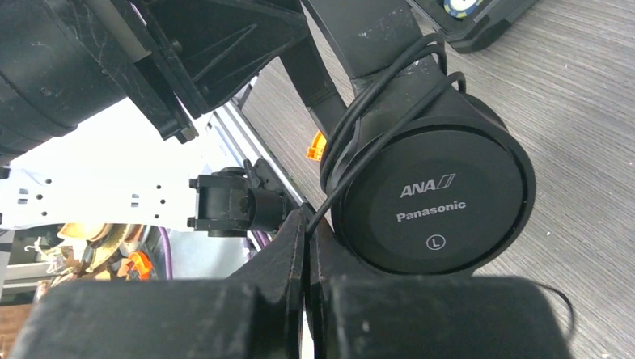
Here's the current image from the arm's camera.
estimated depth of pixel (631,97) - 11 in.
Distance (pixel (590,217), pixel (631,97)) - 4 in.
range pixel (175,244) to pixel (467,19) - 29 in.
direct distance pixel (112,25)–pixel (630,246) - 14 in.
